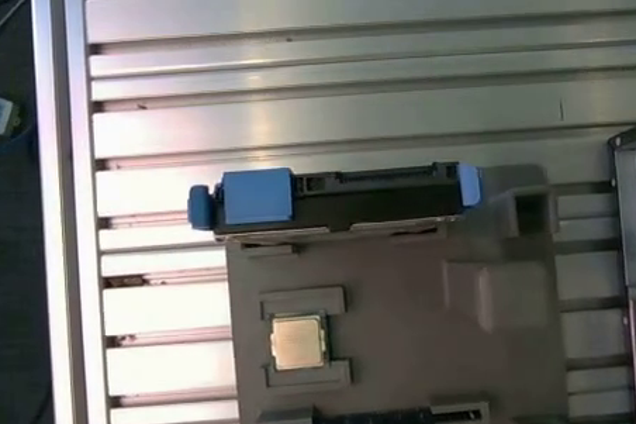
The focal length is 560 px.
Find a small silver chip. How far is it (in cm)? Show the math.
Location: (297, 335)
Opposite edges: (272, 344), (325, 340)
Size in pixels = √((325 - 272)² + (344 - 340)²) = 53 px
Actual size ≈ 3.4 cm
Depth = focal length · actual size / size in pixels = 560 · 3.4 / 53 = 35.9 cm
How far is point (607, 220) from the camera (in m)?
0.383
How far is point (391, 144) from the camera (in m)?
0.382
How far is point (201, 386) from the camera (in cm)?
37.3
